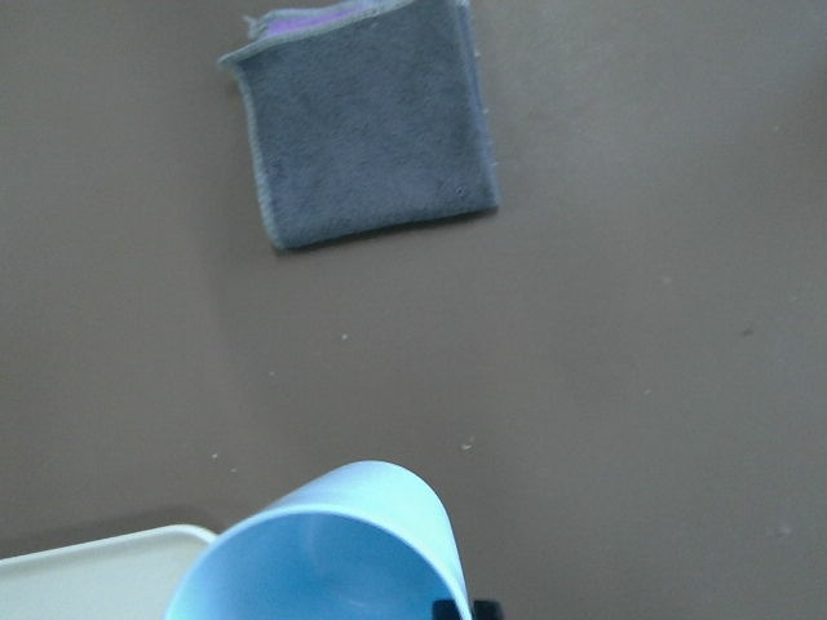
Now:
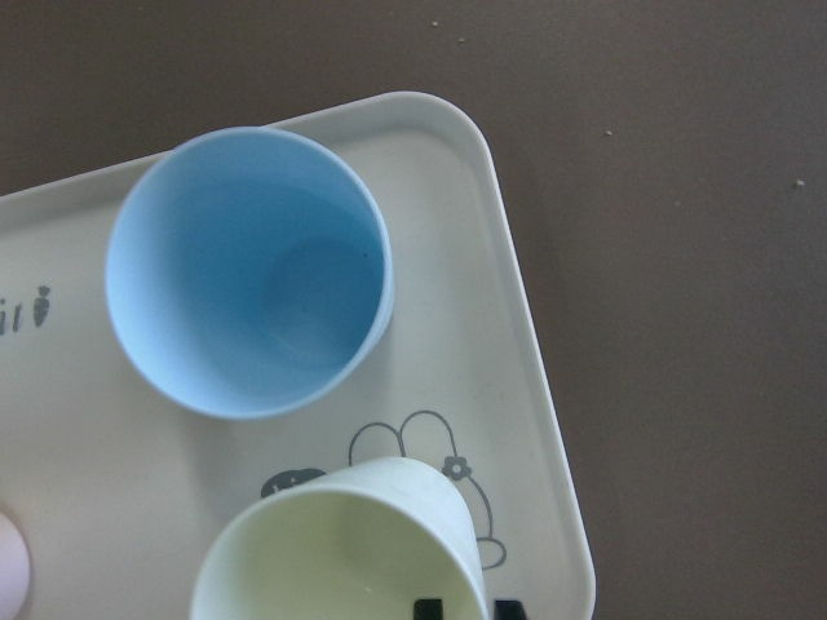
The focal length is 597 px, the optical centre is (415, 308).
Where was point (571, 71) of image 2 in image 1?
hidden
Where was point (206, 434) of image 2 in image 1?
out of view
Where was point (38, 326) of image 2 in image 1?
out of view
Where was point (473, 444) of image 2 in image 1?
out of view
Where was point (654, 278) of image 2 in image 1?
out of view
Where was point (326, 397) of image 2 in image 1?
out of view
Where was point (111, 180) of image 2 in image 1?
out of view
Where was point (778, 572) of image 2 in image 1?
out of view
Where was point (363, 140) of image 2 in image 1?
[157, 547]
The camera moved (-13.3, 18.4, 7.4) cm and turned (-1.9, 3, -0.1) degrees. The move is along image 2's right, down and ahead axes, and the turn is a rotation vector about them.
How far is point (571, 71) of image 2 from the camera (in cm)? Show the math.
Match in image 1: hidden, so can't triangulate
Estimated depth ≈ 23.5 cm
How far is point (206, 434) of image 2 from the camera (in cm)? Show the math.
Match in image 1: out of view, so can't triangulate
Estimated depth ≈ 23.9 cm
